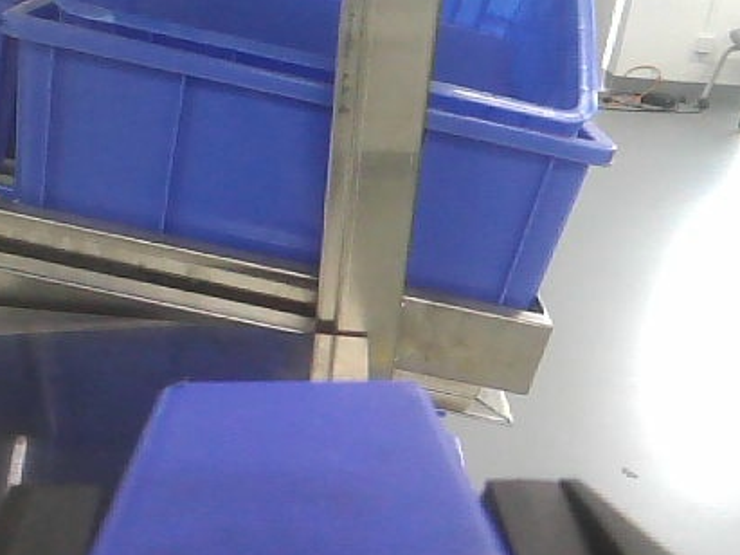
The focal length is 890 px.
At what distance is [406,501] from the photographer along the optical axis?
93mm

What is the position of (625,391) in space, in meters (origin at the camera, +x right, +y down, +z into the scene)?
(0.621, 0.281, 2.249)

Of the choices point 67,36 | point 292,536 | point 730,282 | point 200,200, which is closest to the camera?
point 292,536

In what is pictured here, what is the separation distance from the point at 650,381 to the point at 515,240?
168.6cm

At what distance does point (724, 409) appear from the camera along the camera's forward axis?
2.230 meters

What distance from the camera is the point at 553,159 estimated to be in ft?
2.400

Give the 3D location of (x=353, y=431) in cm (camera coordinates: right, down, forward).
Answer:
(-0.2, 1.9, 10.9)

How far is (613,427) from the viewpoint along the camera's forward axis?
211.3 cm

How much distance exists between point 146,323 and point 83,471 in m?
0.197

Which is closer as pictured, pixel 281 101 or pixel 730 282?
pixel 281 101

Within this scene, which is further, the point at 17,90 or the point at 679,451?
the point at 679,451

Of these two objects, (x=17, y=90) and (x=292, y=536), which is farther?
(x=17, y=90)

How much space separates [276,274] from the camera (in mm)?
728

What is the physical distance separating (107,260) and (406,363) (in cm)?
26.6

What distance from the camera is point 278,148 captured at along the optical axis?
714 mm

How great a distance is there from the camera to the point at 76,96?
0.693 meters

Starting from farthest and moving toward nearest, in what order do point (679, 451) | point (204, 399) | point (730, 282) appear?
point (730, 282), point (679, 451), point (204, 399)

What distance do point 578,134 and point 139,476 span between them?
0.685m

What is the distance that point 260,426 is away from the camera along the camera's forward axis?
0.110m

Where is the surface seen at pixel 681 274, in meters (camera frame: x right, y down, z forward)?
(0.962, -0.006, 2.890)

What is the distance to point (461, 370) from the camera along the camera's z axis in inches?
30.45

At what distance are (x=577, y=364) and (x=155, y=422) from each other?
7.596 feet

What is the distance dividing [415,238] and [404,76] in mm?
164
